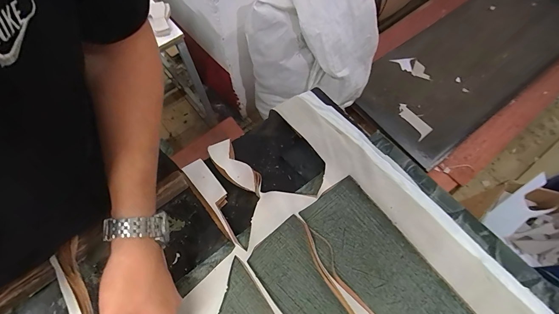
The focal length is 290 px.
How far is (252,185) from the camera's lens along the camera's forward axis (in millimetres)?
422

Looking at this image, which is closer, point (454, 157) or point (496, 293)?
point (496, 293)

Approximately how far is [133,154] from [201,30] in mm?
1094

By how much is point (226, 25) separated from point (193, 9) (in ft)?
0.59

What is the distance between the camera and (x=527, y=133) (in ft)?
5.54

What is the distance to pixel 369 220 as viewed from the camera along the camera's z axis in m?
0.39

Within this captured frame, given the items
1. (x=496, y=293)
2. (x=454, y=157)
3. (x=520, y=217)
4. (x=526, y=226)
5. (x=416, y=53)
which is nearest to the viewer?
(x=496, y=293)

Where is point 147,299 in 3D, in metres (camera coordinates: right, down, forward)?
(-0.127, 0.138, 0.275)

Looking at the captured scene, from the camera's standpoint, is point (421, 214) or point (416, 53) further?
point (416, 53)

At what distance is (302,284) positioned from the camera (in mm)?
360

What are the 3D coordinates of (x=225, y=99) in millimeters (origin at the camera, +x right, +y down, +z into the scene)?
(-319, -342, 1685)

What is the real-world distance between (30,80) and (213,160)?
9.55 inches

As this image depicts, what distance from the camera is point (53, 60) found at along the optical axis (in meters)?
0.34

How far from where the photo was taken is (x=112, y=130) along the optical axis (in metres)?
0.31

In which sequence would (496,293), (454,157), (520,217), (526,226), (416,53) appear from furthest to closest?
(416,53) → (454,157) → (526,226) → (520,217) → (496,293)

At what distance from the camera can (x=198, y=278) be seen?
0.37 metres

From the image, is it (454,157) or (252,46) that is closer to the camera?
(252,46)

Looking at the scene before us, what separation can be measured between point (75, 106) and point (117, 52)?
0.10 meters

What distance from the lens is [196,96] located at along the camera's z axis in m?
1.60

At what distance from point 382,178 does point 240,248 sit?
22.0 cm

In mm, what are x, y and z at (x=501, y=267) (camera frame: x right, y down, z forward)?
(277, 138, 356)

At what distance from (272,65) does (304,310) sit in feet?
3.28

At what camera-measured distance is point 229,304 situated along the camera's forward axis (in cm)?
35.3
